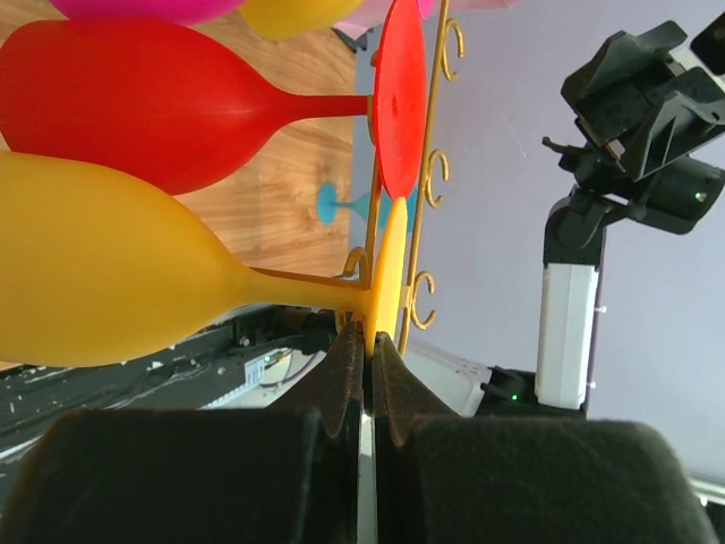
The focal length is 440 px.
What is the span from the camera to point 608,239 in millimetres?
769

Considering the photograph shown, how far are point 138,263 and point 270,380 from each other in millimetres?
622

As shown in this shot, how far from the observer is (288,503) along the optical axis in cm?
3.2

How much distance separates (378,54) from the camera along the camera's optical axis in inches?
5.31

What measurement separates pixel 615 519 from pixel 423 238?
0.893 m

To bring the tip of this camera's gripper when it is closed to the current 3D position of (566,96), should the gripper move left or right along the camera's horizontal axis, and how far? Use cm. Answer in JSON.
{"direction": "right", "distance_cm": 16.5}

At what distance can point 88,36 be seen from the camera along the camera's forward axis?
0.169 meters

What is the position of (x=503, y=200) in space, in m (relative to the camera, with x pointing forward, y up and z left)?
(0.837, 0.144, -0.254)

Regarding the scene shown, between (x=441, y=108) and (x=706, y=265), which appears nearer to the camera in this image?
(x=706, y=265)

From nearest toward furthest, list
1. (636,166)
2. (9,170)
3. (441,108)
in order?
(9,170), (636,166), (441,108)

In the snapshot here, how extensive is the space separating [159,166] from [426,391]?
148 mm

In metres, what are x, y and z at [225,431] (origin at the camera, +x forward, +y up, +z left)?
(0.033, -0.012, 0.011)

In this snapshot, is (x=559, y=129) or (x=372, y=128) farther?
(x=559, y=129)

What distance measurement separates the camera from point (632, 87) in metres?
0.355

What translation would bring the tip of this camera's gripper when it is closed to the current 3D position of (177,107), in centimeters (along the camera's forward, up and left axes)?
(1.9, 8.3, 7.3)

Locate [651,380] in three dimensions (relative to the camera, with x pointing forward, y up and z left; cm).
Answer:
(76.8, -18.3, -49.6)

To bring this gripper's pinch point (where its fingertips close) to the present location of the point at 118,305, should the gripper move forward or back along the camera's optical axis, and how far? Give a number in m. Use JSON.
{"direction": "back", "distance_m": 0.026}

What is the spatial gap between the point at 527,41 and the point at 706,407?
704 millimetres

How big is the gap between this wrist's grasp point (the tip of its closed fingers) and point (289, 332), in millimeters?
534

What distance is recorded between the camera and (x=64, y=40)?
169 millimetres

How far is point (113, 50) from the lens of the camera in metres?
0.168

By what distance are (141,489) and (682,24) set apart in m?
0.923

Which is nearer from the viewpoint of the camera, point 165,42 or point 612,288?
point 165,42

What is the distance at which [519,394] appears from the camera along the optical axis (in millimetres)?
553

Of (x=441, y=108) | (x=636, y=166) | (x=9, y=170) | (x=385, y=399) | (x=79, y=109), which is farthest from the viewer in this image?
(x=441, y=108)

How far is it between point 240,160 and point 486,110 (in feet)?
2.432

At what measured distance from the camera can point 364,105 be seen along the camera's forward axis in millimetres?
155
